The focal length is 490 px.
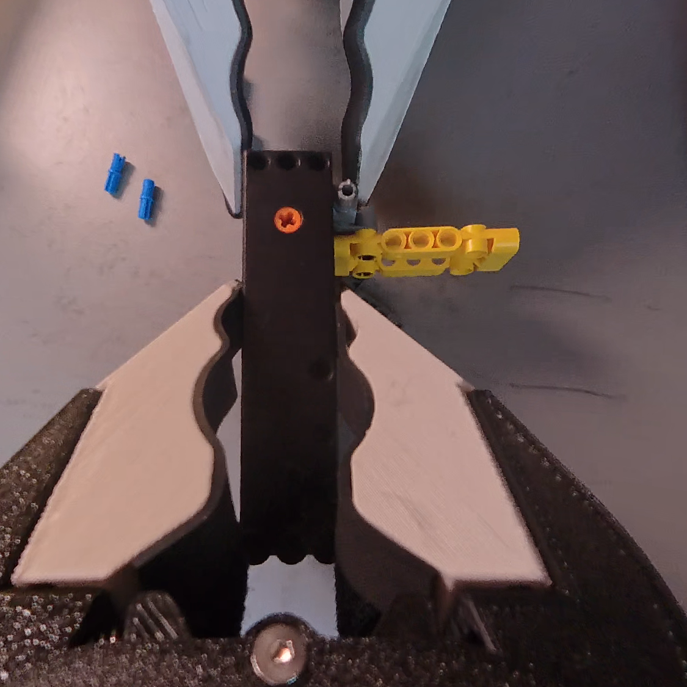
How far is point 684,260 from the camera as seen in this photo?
200 millimetres

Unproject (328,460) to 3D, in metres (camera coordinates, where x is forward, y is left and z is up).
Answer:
(0.122, 0.005, -0.029)

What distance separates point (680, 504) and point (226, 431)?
6.64 inches

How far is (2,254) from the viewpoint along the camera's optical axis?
0.629 feet

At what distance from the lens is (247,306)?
126 millimetres

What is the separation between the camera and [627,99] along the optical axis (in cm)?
20.4

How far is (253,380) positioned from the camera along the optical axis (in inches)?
4.82

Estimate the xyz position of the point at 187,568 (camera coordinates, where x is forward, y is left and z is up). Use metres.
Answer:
(0.067, 0.023, -0.032)

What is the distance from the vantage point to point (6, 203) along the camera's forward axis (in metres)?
0.19

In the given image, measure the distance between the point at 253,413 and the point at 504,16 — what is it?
191 millimetres

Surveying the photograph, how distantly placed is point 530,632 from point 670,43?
233 mm

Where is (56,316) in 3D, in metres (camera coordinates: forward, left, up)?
(0.191, 0.120, 0.011)

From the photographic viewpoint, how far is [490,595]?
0.212 feet

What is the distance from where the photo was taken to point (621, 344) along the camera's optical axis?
19.7cm

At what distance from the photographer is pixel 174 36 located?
12.3 cm
